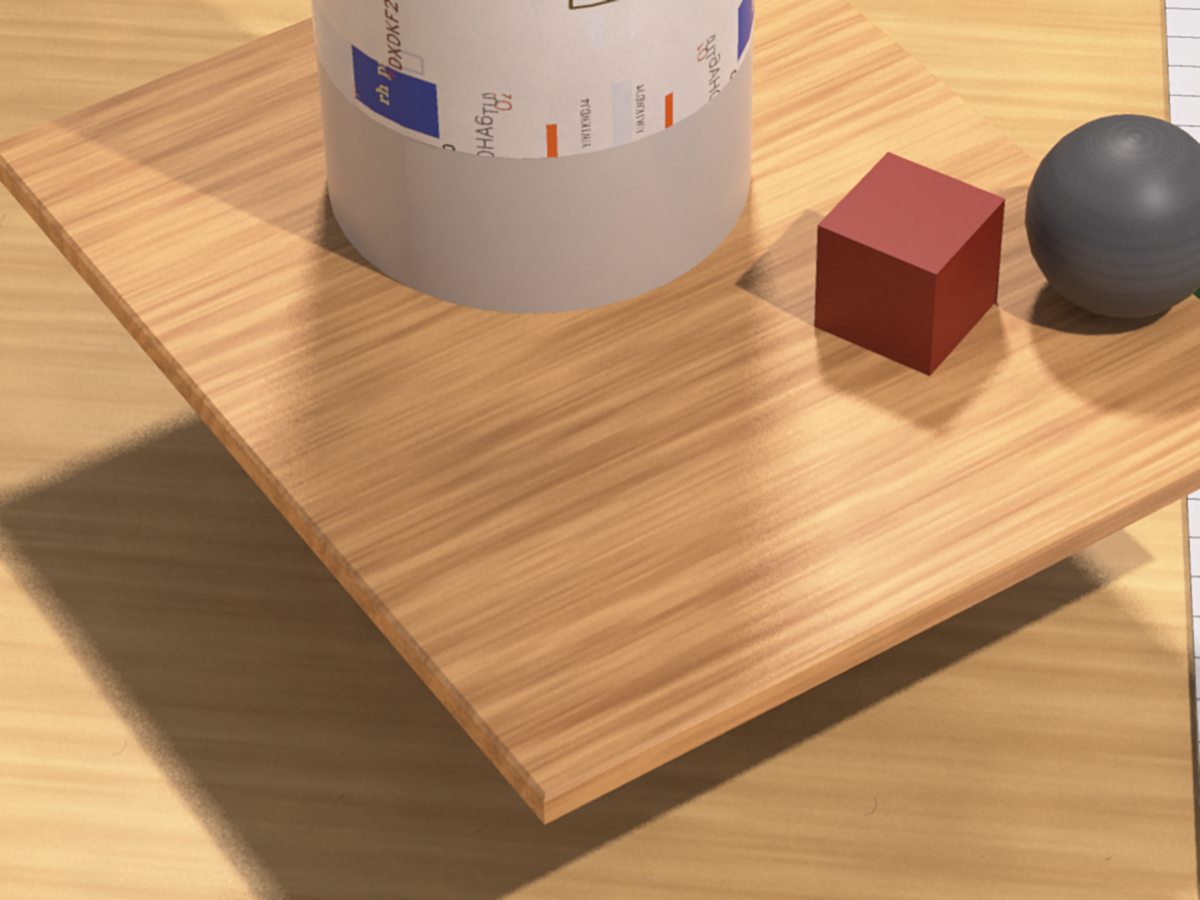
dist the ball at [1119, 215] to the cube at [908, 263]:
41 millimeters
measured depth of the ball at [1119, 215]:
692 millimeters
3D dist pixel [865, 684] to pixel [430, 707]:
89 millimeters
d(pixel [803, 834], pixel [386, 362]):
124 millimeters
camera range to the cube at [908, 263]:
692 millimeters
sensor-to-pixel [386, 362] distance:
714 millimeters
pixel [803, 834] depth (from camera):
717 millimeters
3D dist pixel [1113, 320] to pixel [0, 538]:
243 millimeters
